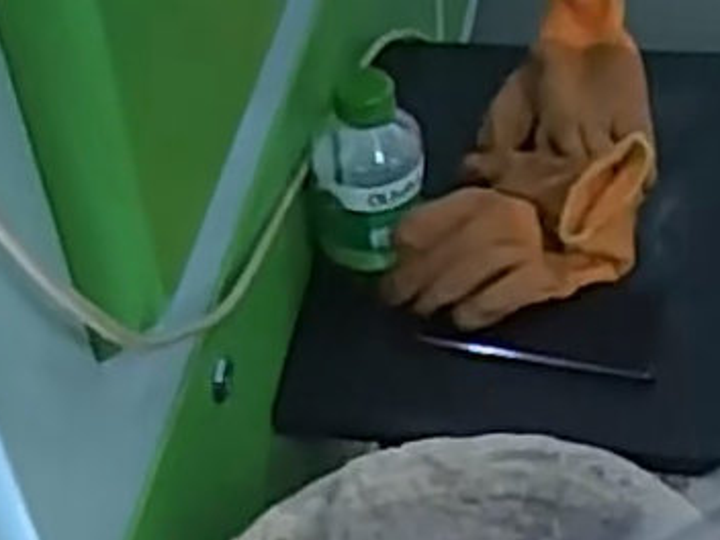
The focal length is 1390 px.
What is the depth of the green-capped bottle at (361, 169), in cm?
89.0
